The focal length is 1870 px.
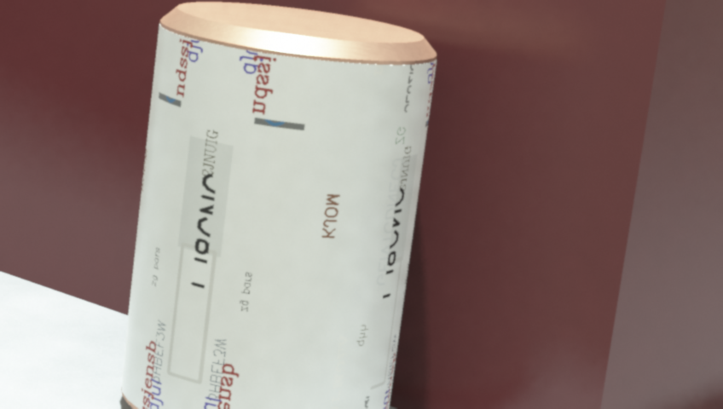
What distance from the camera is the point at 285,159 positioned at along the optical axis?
1.535 feet

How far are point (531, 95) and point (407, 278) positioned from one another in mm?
67

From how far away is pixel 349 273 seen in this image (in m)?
0.480

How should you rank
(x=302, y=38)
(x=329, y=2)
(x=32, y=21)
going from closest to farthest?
(x=302, y=38), (x=329, y=2), (x=32, y=21)

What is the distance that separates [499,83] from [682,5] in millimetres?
55

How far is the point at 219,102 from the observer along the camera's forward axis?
0.469 meters

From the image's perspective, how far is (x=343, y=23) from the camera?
50.7 cm

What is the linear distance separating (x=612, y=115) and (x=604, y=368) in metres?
0.068

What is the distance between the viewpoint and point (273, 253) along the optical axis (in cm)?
47.3

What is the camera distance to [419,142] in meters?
0.493

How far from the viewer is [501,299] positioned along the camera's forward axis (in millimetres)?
517

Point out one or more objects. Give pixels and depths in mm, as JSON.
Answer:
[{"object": "can", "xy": [275, 210], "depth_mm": 470}]

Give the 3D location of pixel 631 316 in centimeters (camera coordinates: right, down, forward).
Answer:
(7.3, 3.0, 50.5)

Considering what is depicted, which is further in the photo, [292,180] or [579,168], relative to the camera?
[579,168]

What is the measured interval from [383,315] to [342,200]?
0.038 m

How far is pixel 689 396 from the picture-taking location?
0.548 meters

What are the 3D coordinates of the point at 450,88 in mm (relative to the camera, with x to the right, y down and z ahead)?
(25, -32, 521)

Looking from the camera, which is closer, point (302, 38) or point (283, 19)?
point (302, 38)
